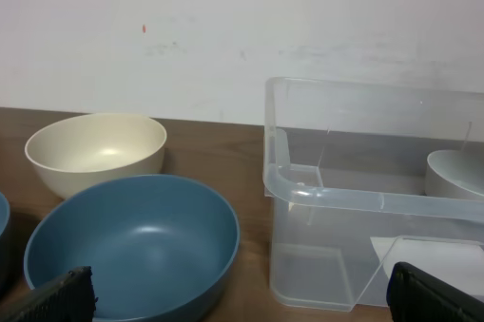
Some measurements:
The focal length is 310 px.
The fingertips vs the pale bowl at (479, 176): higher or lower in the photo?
lower
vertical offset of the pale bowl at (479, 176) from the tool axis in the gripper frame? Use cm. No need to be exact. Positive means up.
-10
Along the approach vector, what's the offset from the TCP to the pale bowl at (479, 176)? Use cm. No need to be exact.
27
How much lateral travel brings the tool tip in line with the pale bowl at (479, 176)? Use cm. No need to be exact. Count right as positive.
+31
